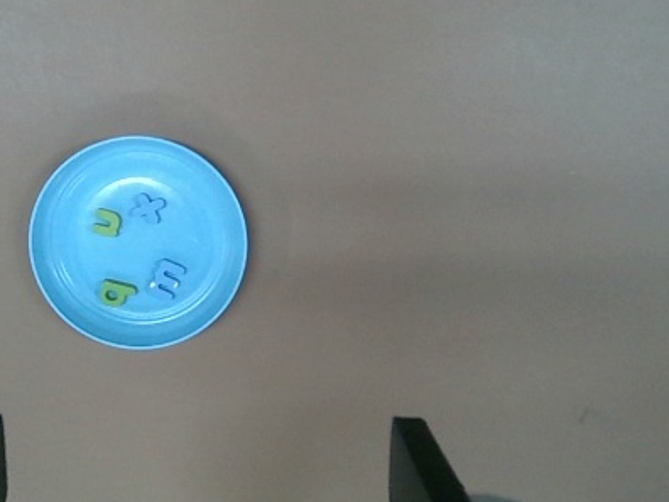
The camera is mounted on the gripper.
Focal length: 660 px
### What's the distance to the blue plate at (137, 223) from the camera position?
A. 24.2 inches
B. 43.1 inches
A

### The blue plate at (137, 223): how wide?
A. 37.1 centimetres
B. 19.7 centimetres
B

